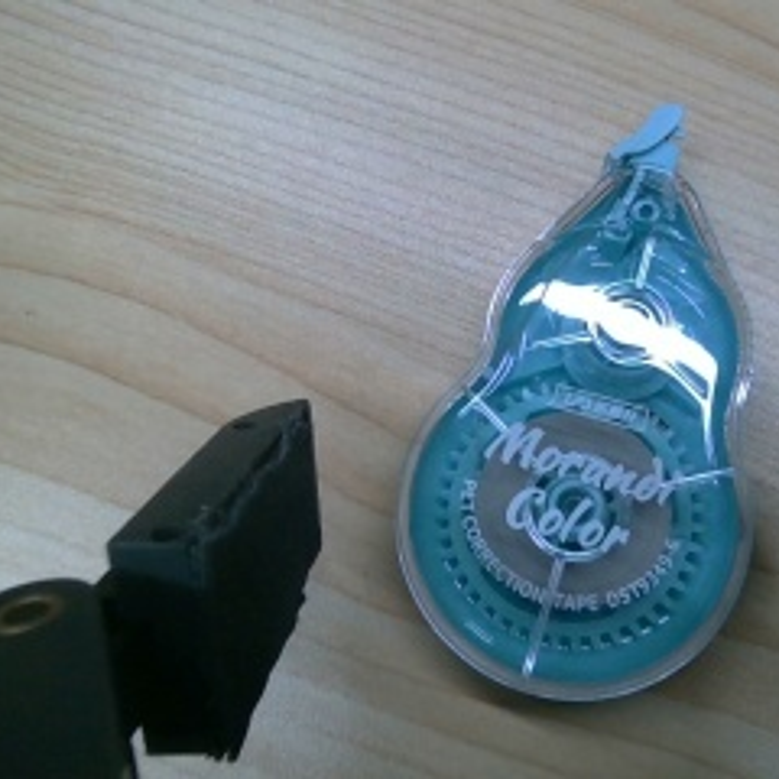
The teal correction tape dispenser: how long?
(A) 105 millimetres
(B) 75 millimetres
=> B
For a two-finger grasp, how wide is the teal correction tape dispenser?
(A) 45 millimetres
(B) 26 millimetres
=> A
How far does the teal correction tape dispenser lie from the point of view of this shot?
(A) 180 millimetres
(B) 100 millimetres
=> B
